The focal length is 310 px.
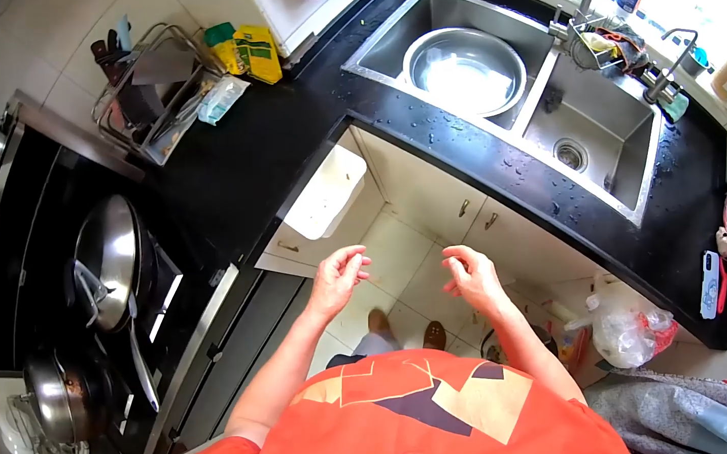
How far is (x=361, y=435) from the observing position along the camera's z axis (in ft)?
0.779

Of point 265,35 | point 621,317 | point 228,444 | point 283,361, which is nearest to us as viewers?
point 228,444

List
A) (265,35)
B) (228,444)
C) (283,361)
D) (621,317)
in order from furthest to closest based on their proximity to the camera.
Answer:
(265,35) > (621,317) > (283,361) > (228,444)

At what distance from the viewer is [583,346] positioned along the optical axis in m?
1.056

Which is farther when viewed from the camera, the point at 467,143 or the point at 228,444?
the point at 467,143

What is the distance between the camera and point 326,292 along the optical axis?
0.446 metres

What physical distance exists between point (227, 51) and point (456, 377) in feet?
2.883

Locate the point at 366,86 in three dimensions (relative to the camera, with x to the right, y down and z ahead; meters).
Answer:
(0.002, -0.320, 0.664)

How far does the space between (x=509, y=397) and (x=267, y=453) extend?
0.233 metres

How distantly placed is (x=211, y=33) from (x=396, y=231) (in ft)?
3.334

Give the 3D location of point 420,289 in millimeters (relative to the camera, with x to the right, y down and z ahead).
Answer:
(234, 261, 1263)

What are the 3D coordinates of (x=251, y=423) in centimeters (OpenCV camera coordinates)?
(-15.6, 26.4, 34.2)

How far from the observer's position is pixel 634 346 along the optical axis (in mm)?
426

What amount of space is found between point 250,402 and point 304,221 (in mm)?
484

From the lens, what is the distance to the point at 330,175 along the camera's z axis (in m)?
0.777

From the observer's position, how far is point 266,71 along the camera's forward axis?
0.680 m

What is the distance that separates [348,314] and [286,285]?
0.580m

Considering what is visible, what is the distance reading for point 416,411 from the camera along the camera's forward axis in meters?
0.260

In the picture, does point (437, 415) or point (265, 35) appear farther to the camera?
point (265, 35)

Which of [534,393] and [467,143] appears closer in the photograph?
[534,393]

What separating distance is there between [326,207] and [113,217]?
0.535m

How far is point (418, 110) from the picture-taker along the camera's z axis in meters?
0.618

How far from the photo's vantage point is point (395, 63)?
774 mm
